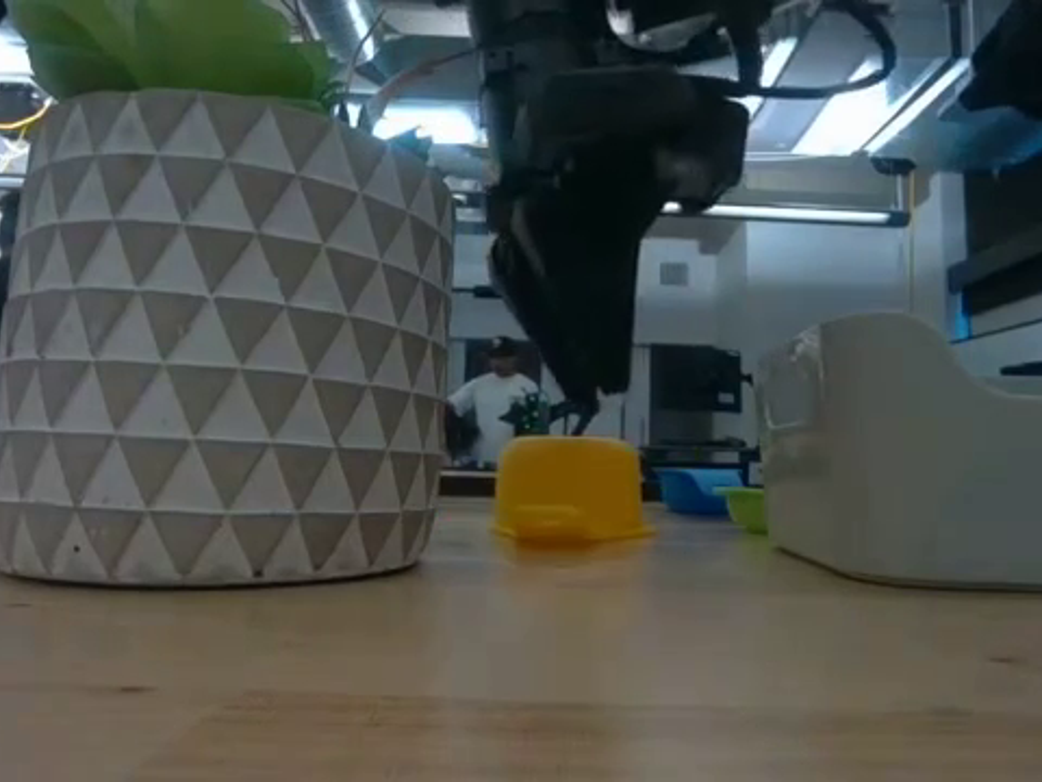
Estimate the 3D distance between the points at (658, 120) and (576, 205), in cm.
4.5
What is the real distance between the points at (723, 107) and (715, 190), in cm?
4.3
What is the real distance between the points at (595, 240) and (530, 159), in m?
0.048
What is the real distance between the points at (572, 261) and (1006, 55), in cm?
28.5
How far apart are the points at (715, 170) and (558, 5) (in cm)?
9.4
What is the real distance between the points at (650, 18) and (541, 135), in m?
0.133
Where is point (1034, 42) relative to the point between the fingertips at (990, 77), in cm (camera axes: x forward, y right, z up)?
-2.6, 0.4, 0.4
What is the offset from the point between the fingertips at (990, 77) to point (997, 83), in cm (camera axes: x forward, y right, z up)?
2.1, 1.6, 0.6
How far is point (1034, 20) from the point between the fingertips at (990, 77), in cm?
3.0
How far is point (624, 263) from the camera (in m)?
0.264
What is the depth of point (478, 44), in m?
0.304
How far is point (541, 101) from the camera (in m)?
0.212
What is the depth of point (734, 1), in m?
0.303
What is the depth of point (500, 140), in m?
0.295
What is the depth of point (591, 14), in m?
0.297
